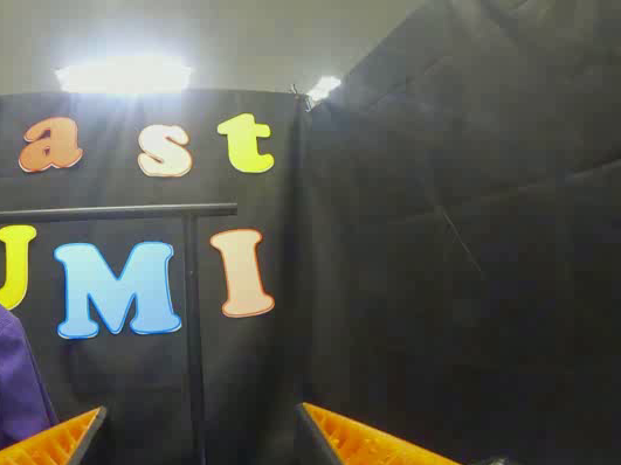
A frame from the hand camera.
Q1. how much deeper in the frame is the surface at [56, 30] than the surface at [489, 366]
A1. Roughly 1.349 m

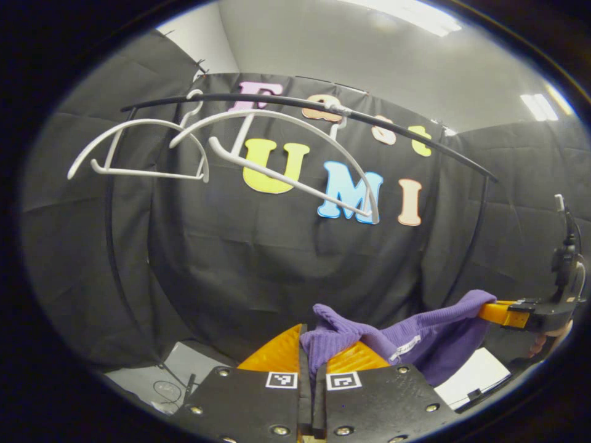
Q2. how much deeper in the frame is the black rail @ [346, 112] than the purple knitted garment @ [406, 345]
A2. Roughly 0.155 m

